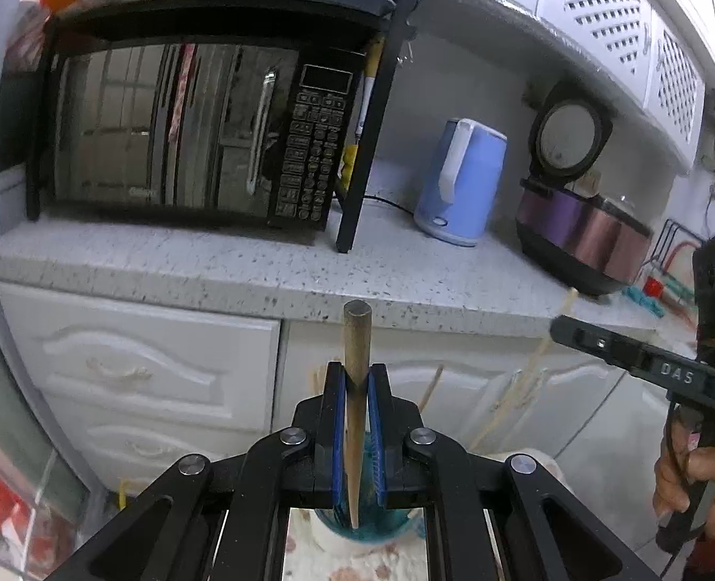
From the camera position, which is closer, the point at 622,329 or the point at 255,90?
the point at 255,90

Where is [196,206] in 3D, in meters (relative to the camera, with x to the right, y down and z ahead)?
(-0.208, -0.110, 0.378)

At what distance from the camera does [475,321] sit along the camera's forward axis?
409 millimetres

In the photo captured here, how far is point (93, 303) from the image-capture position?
0.298 m

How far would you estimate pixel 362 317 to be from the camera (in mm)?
102

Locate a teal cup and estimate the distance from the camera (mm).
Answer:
(365, 532), 250 mm

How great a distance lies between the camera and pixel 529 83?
670 millimetres

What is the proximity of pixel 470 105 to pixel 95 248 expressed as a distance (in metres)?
0.835

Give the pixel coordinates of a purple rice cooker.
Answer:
[576,236]

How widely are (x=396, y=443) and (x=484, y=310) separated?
1.178ft

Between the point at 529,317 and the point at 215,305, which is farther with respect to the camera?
the point at 529,317

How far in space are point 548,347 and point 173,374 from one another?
0.596m

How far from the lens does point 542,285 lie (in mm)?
561

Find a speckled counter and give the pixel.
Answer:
(199, 267)

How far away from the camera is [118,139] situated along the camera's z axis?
1.013 ft

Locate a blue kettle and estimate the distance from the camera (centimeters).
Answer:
[462,182], 56.5 centimeters

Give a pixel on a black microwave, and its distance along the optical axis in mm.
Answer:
[189,124], 322 mm

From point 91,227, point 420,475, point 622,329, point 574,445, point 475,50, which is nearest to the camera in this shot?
point 420,475

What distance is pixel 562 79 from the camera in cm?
54.7

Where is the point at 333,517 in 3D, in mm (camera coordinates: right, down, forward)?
(-23, 215, 256)

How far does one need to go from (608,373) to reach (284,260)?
79.7 centimetres

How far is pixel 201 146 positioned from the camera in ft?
1.115

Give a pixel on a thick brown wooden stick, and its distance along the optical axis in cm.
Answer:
(356,342), 10.8 cm
